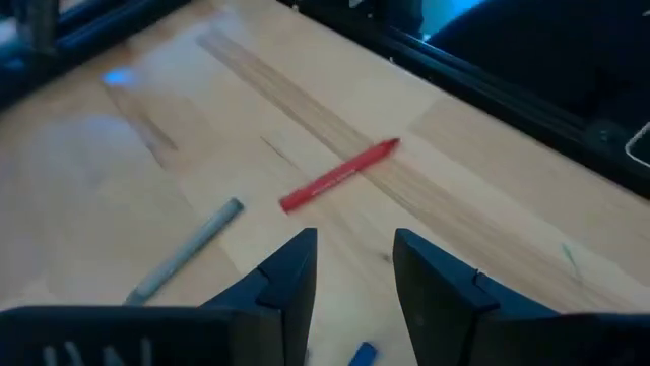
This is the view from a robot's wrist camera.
Q1. In this image, which is closer: the spot at x=282, y=47 or the grey stick at x=188, y=249? Answer in JSON.
A1. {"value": "grey stick at x=188, y=249"}

Q2. Is the spot at x=52, y=167 less than 6in out from the lens? Answer in JSON.
A2. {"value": false}

Q3. depth of the red crayon at x=340, y=175
I need it in inches. Answer in JSON.
A3. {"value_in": 8.2}

Q4. Let me know the depth of the spot at x=18, y=39. I need it in inches. Answer in JSON.
A4. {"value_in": 11.6}

Q5. Is the spot at x=450, y=198 more distant from the camera than 16in? Answer in JSON.
A5. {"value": false}

Q6. Camera-to-spot at x=406, y=60 range? I need it in inches. Answer in JSON.
A6. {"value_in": 10.2}

